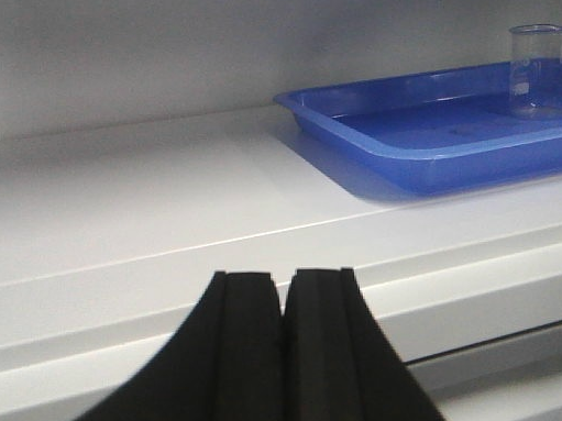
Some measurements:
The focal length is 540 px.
Quick one: point column 217, row 356 or point column 552, row 123, which is farther out from the camera? Answer in JSON.
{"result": "point column 552, row 123"}
Which is nearer in depth, point column 560, row 386 or point column 374, row 352? Answer in JSON.
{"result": "point column 374, row 352"}
How far is point column 138, row 267 from me, looking through this camera (inches)? Answer in JSON.
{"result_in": 10.7}
